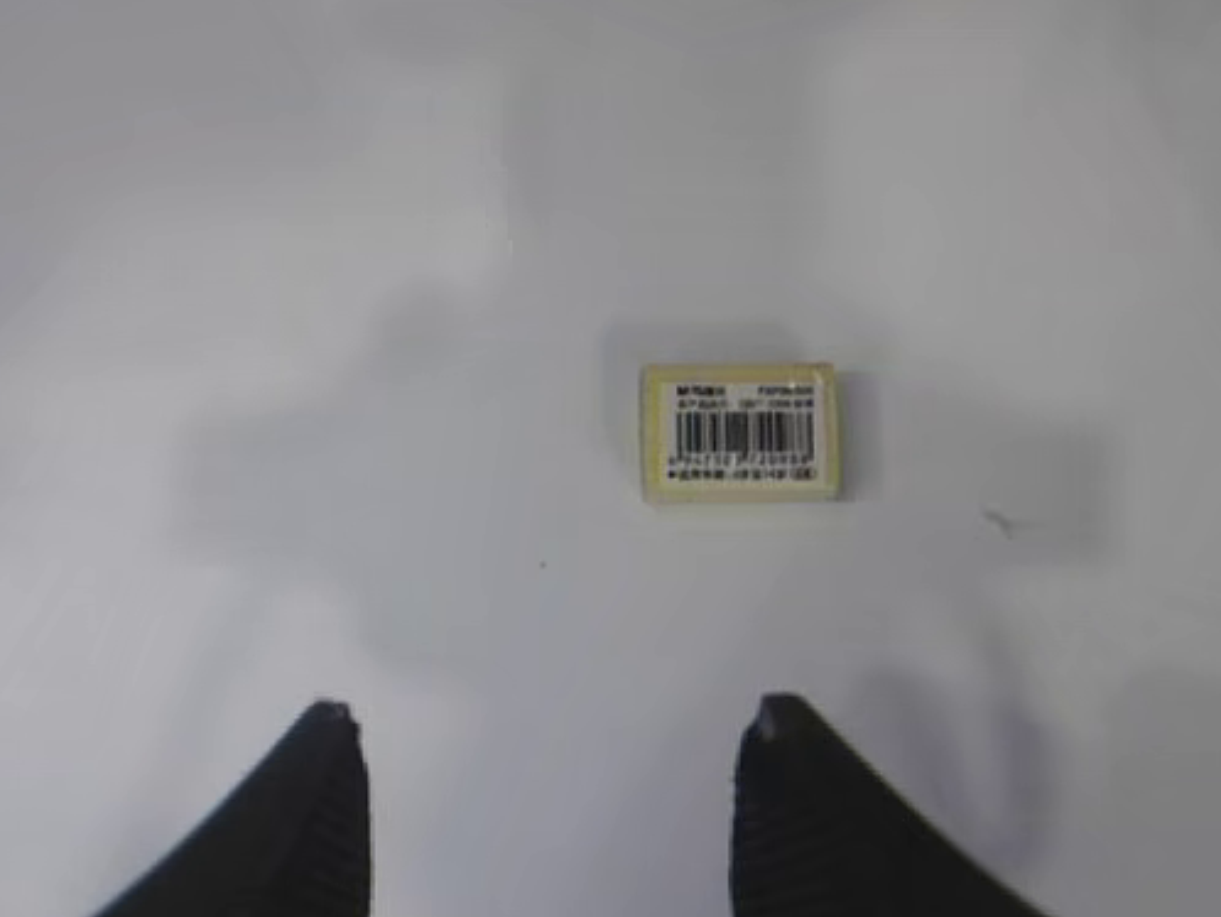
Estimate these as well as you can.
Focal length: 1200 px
Quick check: width of the eraser at pixel (731, 430)? Measure in millimetres. No need to be exact.
23 mm
The length of the eraser at pixel (731, 430) is what? Measure in millimetres. No need to be exact.
32 mm
Give me the depth of the eraser at pixel (731, 430). Measure in millimetres. No need to be exact.
200 mm
